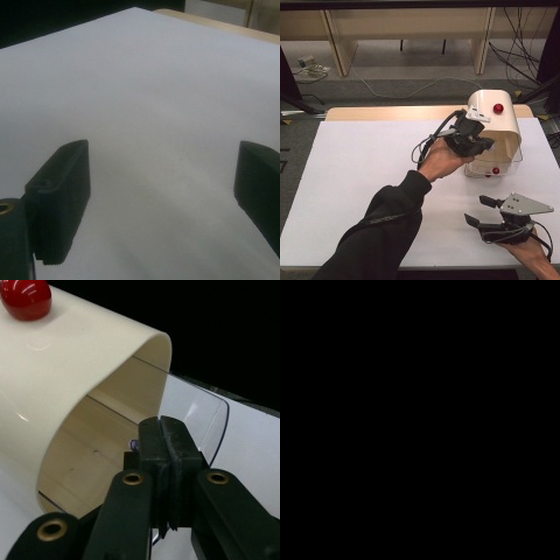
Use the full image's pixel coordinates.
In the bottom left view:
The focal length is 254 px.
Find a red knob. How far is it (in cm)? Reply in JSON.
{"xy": [25, 298], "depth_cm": 12.4}
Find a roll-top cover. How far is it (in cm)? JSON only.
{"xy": [9, 385], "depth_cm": 11.6}
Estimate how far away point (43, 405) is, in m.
0.109
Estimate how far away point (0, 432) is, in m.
0.118
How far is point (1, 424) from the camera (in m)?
0.117
